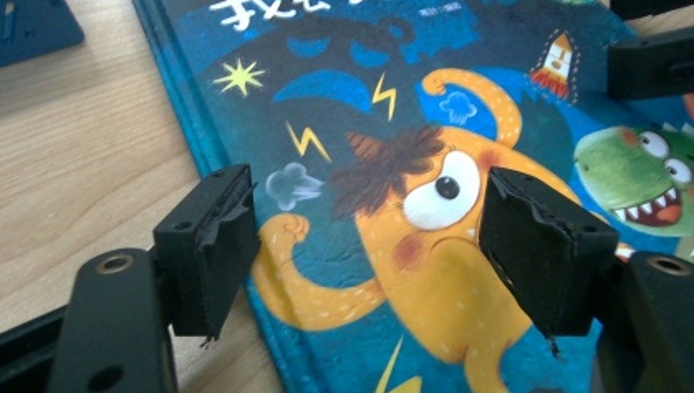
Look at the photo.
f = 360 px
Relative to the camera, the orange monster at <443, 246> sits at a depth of 11 cm.
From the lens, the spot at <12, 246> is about 10 cm away.
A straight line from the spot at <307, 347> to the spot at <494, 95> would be 12 cm long.
